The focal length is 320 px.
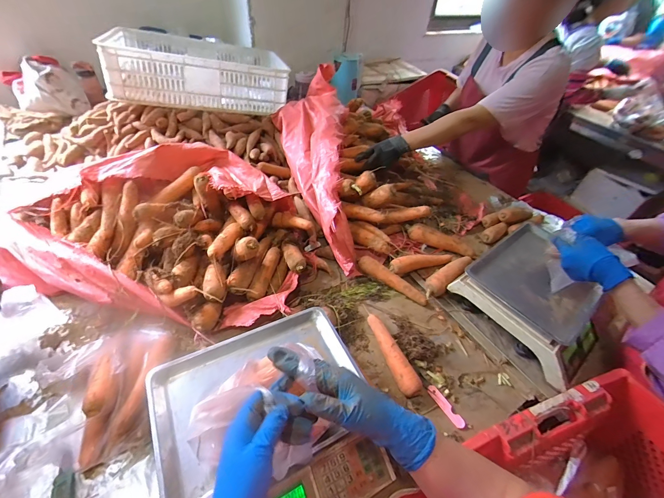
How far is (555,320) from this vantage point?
0.667 m

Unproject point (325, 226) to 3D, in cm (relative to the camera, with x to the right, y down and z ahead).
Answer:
(-1.8, -6.2, 88.6)

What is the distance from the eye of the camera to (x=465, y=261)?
2.798 ft

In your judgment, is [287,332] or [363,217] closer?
[287,332]

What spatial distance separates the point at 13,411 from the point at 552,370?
106.1cm

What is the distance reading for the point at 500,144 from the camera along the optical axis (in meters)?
1.206

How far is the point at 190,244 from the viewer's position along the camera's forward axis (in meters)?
0.728

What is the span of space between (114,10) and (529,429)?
2.120 meters

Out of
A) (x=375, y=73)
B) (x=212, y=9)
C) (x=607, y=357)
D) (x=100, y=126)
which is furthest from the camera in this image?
(x=375, y=73)

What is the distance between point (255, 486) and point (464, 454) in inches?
9.11

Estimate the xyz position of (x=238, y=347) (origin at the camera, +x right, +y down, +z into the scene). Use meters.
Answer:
(-0.183, 0.192, 0.615)

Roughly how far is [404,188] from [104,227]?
35.33 inches

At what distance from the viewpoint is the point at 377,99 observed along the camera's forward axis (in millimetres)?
2006

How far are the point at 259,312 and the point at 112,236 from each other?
0.414 meters

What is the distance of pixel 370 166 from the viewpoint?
101.3 cm

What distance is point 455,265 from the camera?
83.3 cm

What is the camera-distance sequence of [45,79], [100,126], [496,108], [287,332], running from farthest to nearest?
[45,79] > [100,126] > [496,108] > [287,332]

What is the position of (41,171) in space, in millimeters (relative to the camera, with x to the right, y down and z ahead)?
(-1021, -273, 1109)

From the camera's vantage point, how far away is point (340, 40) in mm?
1705

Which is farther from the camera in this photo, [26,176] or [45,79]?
[45,79]

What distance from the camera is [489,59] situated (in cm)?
113.6

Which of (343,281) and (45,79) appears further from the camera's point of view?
(45,79)

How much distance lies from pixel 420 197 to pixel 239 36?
124.4 centimetres
